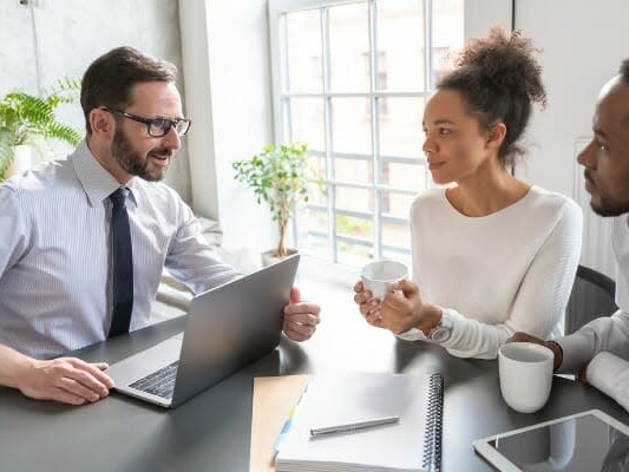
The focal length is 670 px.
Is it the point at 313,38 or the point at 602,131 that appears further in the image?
the point at 313,38

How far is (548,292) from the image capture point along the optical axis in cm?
144

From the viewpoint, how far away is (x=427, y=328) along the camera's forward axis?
1.33 m

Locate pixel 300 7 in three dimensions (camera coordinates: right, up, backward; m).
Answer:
(-0.07, 1.08, -3.16)

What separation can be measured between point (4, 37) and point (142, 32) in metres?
0.64

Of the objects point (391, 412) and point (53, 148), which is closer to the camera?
point (391, 412)

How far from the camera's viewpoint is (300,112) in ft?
11.2

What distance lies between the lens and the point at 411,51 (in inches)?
111

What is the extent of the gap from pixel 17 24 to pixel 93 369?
2.12 m

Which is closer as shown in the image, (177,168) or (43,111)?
(43,111)

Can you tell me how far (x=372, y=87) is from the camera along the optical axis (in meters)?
2.98

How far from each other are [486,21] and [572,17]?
0.99 ft

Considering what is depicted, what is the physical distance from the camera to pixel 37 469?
956 millimetres

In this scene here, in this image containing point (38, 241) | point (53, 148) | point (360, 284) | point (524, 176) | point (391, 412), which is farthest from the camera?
point (53, 148)

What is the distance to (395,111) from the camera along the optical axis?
2.92 metres

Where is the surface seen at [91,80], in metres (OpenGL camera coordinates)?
(-0.58, 0.40, -1.73)

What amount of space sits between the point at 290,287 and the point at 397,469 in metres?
0.58

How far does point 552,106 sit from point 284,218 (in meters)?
1.46

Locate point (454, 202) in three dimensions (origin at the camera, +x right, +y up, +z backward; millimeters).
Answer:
(362, 87, -1705)

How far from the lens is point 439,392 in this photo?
3.69 ft

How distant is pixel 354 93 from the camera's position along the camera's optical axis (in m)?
3.06

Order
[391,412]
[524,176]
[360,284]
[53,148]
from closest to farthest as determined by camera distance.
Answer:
[391,412]
[360,284]
[524,176]
[53,148]

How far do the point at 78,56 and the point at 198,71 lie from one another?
559 mm
